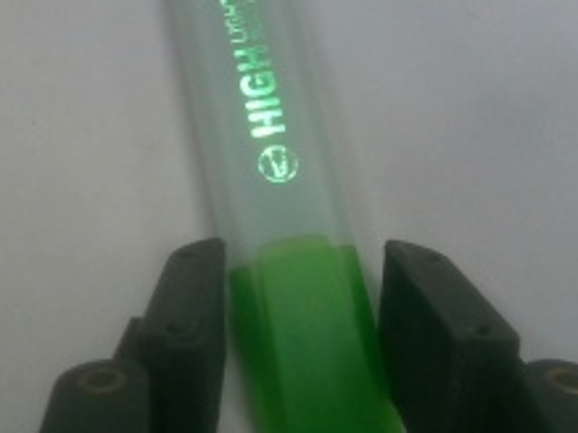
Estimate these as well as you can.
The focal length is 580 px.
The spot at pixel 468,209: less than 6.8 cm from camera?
no

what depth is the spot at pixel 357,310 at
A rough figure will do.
9 cm

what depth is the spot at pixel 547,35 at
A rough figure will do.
14 cm

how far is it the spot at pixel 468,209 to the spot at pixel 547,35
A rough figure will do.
5 cm

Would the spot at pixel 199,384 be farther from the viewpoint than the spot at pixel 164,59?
no

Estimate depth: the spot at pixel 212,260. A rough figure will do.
9 cm

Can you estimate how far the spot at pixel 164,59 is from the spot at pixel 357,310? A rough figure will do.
8 cm

